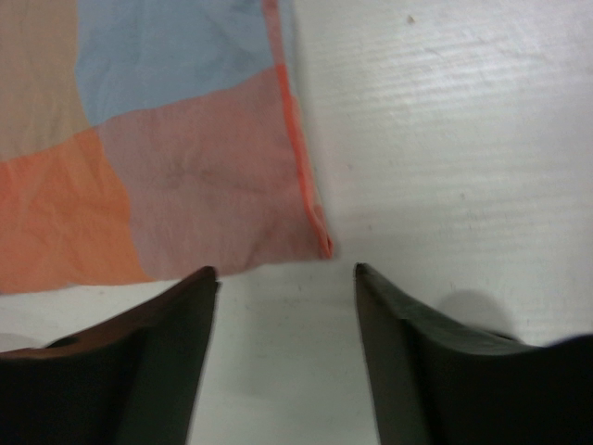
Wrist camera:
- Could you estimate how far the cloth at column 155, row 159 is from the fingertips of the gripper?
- Distance is 84 mm.
